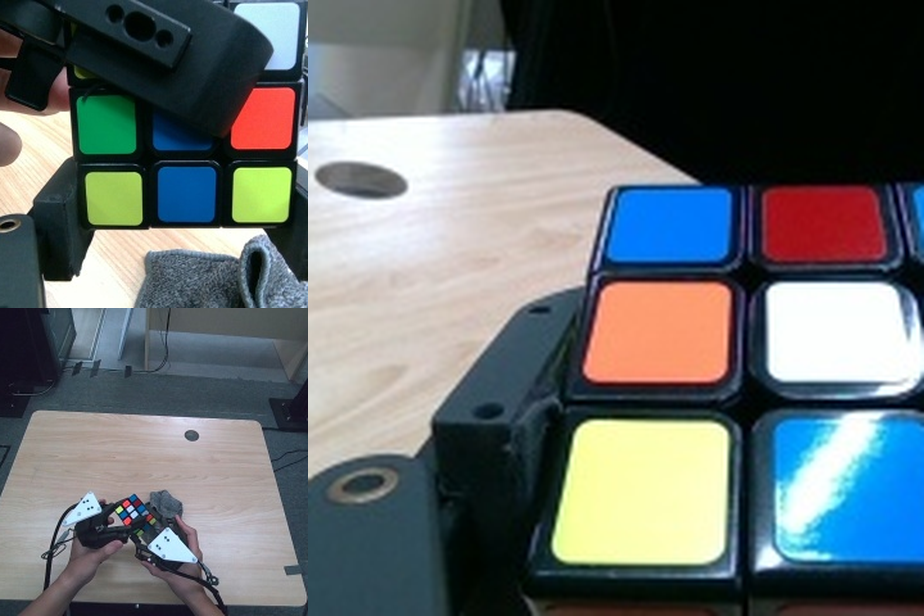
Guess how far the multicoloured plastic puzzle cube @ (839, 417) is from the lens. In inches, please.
3.1
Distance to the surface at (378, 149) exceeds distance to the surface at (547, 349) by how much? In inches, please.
16.7
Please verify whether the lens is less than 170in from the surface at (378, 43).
Yes
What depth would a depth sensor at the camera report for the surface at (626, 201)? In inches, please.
4.5
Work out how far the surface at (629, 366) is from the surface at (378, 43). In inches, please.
73.7
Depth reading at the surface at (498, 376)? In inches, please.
3.4
